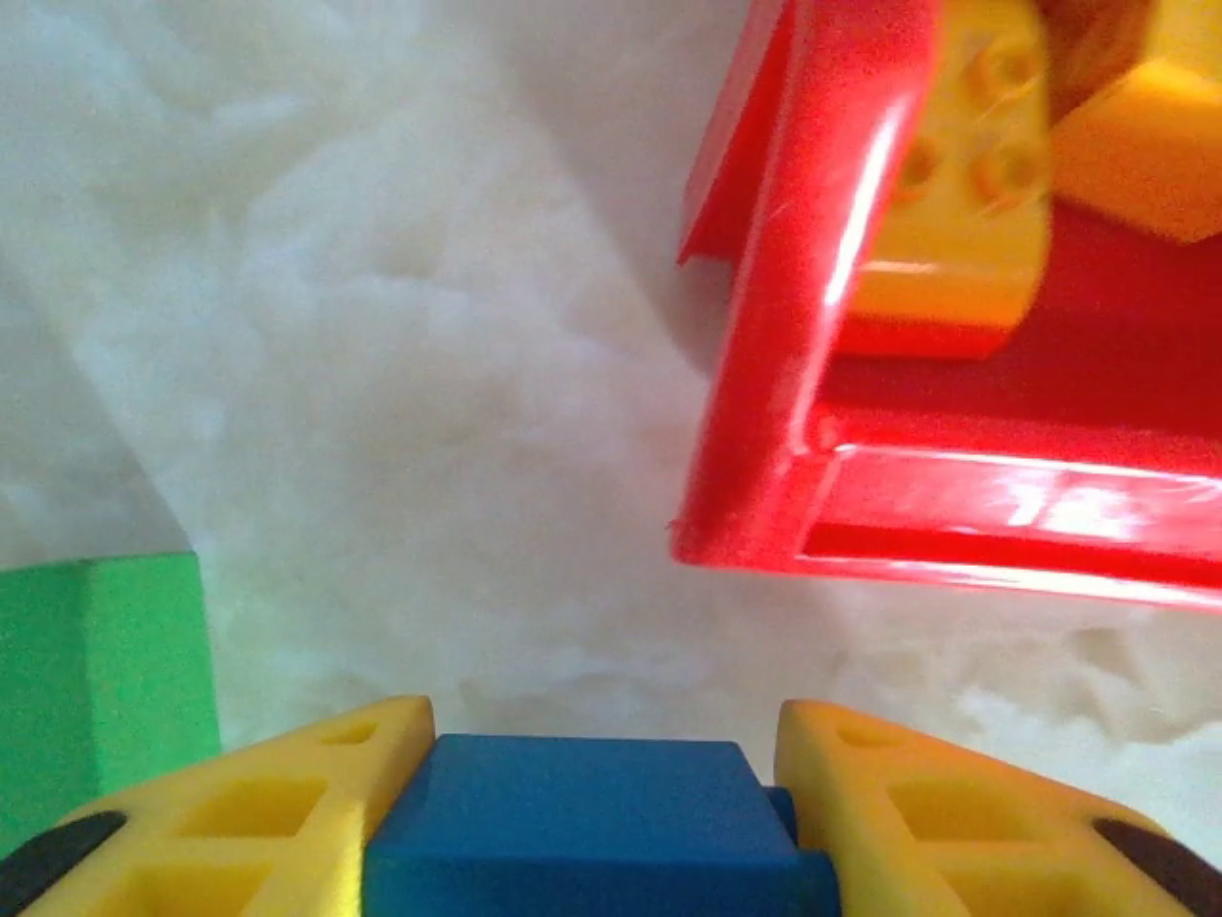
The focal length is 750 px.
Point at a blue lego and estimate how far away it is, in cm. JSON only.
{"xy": [506, 826], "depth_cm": 7.2}
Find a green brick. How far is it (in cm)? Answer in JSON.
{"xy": [107, 702], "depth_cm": 9.4}
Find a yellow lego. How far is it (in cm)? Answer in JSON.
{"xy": [1135, 65], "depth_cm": 10.3}
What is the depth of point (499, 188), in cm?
13.3
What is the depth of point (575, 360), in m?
0.131
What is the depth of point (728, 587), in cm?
12.8
